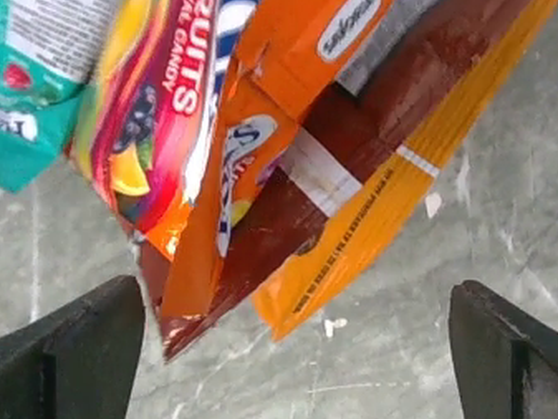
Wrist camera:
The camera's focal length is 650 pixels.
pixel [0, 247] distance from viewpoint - 34.9 centimetres
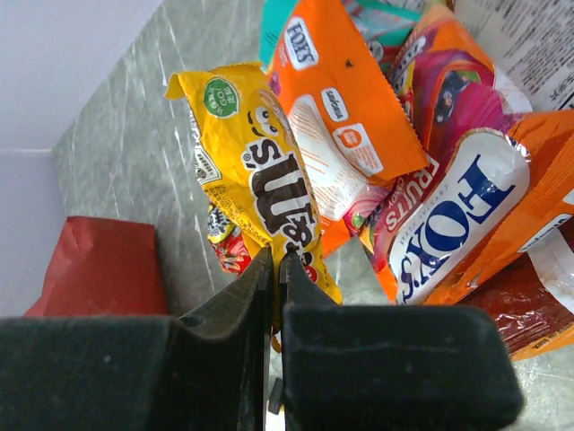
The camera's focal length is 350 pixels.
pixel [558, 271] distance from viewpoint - 12.7 centimetres
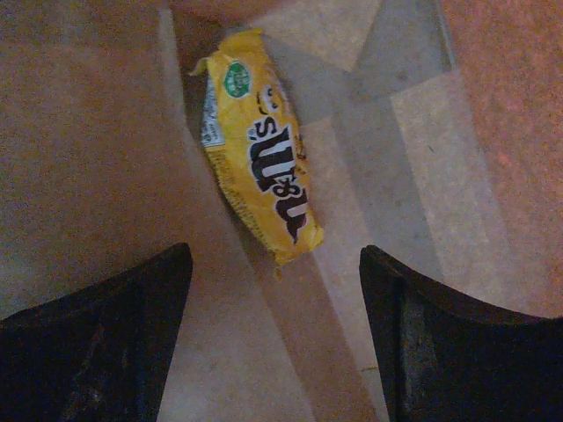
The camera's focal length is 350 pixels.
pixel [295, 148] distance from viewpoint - 18.6 centimetres
